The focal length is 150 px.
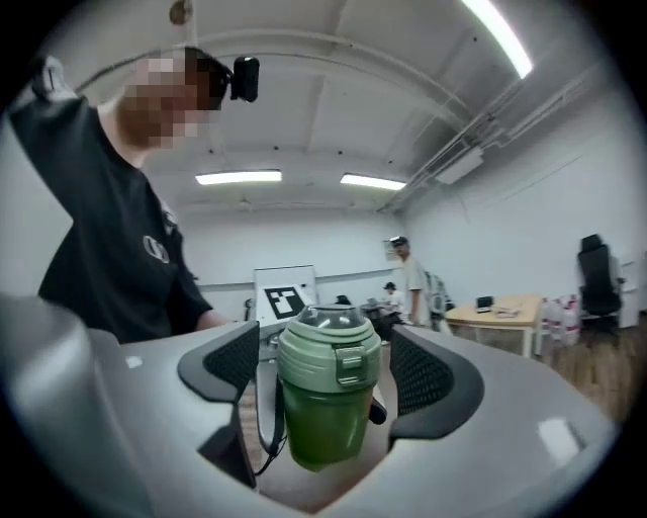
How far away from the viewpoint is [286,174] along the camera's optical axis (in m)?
2.816

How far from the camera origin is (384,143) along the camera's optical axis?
89.82 inches

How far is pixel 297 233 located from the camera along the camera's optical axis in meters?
3.503

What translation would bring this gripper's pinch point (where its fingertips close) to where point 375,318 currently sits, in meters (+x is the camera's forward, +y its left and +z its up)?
(3.004, -1.194, -1.410)

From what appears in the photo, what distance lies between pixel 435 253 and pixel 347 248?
2.210 meters

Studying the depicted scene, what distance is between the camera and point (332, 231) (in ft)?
12.175

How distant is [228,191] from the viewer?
2937 millimetres

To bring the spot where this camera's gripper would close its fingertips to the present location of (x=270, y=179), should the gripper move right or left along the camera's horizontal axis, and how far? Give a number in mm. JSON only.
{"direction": "left", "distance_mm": 768}

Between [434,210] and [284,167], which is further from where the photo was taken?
[434,210]

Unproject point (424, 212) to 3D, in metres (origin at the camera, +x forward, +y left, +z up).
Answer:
(3.461, -2.650, 1.011)

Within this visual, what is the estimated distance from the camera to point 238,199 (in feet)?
10.115

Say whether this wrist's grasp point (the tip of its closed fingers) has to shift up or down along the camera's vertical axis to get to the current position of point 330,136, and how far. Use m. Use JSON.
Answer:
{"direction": "up", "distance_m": 1.929}

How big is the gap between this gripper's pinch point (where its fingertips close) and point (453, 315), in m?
2.026

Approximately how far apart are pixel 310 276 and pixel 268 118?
9.579ft

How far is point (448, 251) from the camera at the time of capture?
287.7 centimetres

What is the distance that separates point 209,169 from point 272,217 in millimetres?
1668

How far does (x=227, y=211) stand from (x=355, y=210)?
10.583 ft

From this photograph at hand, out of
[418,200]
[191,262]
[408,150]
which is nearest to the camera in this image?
[408,150]

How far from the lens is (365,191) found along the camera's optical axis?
359.4 cm

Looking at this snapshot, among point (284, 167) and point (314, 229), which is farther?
point (314, 229)

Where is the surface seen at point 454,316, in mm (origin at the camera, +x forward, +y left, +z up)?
(1281, -1446, -701)

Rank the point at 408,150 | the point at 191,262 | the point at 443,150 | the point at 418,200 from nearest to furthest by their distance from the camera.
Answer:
the point at 443,150 < the point at 408,150 < the point at 191,262 < the point at 418,200

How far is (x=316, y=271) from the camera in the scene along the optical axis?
3.409 meters

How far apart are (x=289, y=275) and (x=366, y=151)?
286.6cm

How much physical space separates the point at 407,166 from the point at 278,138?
268.1 centimetres

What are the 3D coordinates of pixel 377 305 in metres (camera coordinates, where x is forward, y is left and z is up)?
(3.053, -1.192, -1.134)
